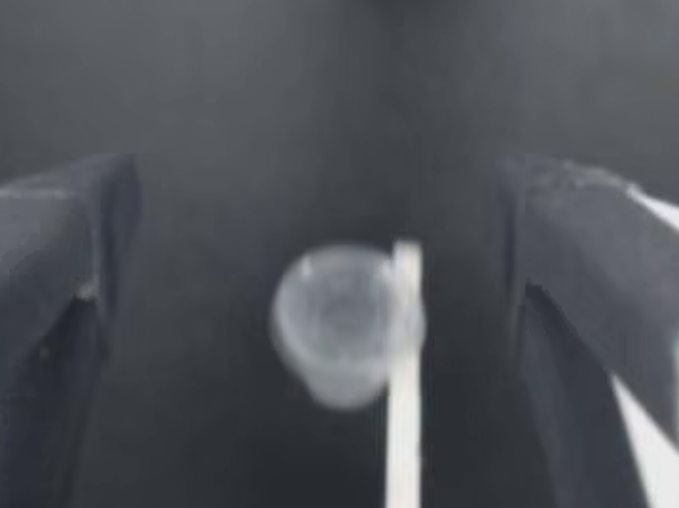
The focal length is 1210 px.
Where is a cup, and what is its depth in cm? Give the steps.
Pixel: (344, 323)
Endpoints: (298, 262), (389, 374)
Size in the image = √((389 - 298)² + (374 - 262)²) = 144 px
Physical size ≈ 4.5 cm
Distance from the camera = focal length × physical size / size in the image = 1210 × 4.5 / 144 = 37.8 cm
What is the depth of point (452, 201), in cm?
43.9
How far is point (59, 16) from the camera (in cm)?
51.2
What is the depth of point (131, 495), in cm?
36.1
